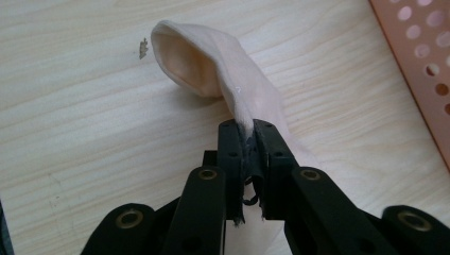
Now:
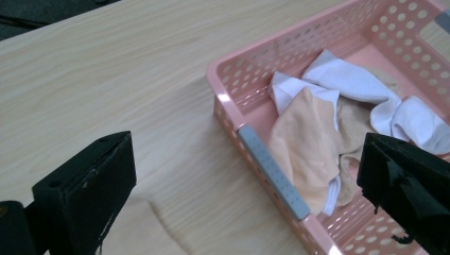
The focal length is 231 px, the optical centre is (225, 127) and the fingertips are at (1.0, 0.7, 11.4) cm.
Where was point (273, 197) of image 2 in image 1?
[427, 114]
